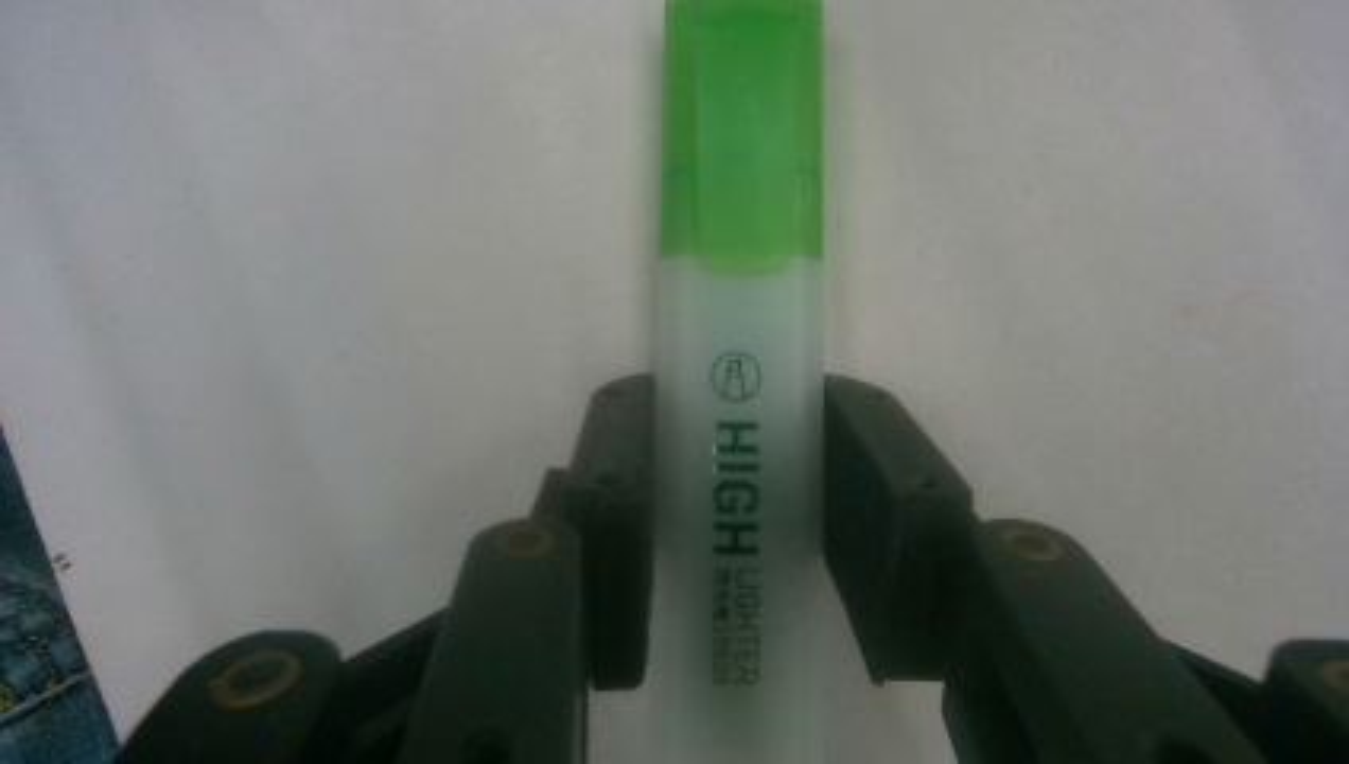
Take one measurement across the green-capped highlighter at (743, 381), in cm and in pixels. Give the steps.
Physical size ~ 2.0 cm
Endpoints: (656, 380), (818, 383)
Apparent size = sqrt((818 - 656)**2 + (383 - 380)**2) = 162 px
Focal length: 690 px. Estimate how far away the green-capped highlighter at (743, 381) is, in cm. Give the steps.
Distance = focal length * physical size / apparent size = 690 * 2.0 / 162 = 8.5 cm
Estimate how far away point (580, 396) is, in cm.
12.1
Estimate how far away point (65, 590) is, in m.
0.12
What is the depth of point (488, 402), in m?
0.12
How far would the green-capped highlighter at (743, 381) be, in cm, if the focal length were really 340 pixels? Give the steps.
Distance = focal length * physical size / apparent size = 340 * 2.0 / 162 = 4.2 cm
